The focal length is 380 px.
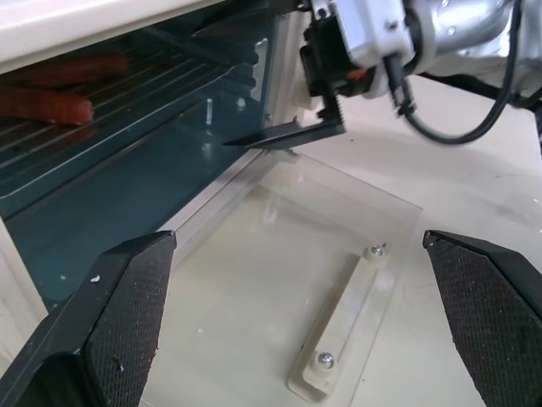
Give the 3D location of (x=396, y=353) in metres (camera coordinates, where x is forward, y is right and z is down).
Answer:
(0.253, 0.085, 0.101)

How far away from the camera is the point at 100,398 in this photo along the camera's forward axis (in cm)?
6.2

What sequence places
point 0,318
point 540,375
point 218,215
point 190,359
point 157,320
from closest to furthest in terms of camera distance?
1. point 540,375
2. point 157,320
3. point 0,318
4. point 190,359
5. point 218,215

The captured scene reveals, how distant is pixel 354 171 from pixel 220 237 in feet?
0.55

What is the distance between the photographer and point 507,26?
0.26 meters

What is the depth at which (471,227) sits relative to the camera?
0.36m

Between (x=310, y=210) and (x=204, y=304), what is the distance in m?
0.13

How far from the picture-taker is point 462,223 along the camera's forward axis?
363mm

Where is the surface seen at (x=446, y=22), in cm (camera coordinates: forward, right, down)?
(24.3, 11.3, -11.7)

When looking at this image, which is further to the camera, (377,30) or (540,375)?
(377,30)

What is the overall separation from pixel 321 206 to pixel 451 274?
254 mm

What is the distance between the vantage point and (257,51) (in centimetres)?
30.5

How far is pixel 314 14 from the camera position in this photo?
0.24 m

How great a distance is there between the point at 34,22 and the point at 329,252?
9.72 inches

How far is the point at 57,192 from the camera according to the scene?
284 millimetres

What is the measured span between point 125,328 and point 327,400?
0.626 feet

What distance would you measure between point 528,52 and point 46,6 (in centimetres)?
29.4

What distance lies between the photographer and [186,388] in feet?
0.71

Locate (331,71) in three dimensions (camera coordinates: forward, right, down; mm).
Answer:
(263, 42, -92)

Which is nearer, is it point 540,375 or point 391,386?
point 540,375

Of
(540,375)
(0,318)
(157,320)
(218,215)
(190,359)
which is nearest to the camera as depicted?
(540,375)

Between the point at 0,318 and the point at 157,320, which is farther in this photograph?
the point at 0,318

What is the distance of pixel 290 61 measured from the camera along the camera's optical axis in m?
0.31
